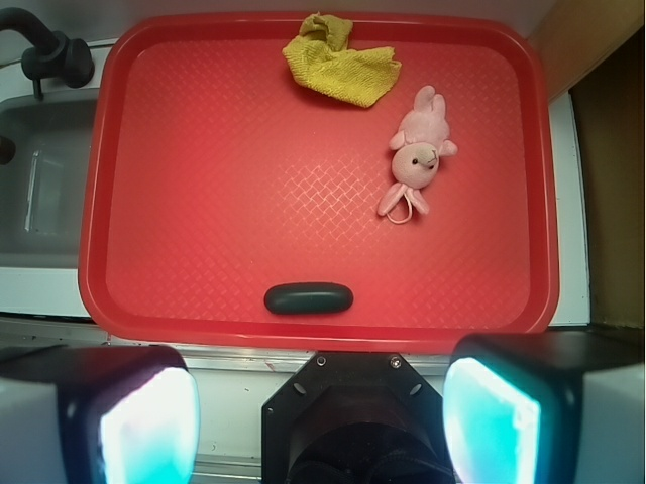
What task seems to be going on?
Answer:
The gripper seems to be getting ready to pick up an item.
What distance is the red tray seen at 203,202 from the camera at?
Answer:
It's about 30.5 cm away.
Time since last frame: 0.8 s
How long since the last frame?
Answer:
It has been 0.8 s since the last frame.
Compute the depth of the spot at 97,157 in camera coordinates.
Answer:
The camera is 29.6 cm from the spot at 97,157.
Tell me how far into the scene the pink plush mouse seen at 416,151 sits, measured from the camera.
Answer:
Approximately 28.4 cm.
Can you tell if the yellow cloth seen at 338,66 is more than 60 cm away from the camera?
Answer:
no
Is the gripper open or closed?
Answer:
Wide open
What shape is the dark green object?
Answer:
Elongated with rounded ends
